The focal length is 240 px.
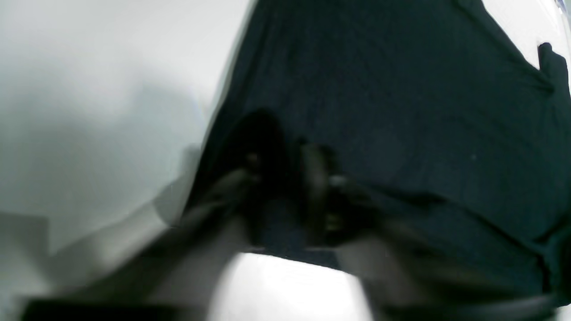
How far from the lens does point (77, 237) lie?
11.5 cm

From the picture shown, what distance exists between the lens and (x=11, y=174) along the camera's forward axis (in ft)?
0.34

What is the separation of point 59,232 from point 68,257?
1.3 centimetres

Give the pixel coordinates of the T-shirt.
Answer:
(401, 112)

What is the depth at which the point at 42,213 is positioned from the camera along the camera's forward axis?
110mm

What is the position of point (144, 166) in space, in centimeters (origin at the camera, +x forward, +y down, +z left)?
(12.8, 0.2, 7.7)

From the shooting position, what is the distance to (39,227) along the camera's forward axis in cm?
10.9

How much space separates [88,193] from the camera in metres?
0.12

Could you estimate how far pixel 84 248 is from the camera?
11.5cm

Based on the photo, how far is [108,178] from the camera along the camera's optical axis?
121 millimetres

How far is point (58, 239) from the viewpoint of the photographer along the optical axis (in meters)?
0.11

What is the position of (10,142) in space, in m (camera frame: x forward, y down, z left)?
(0.105, -0.009, 0.125)
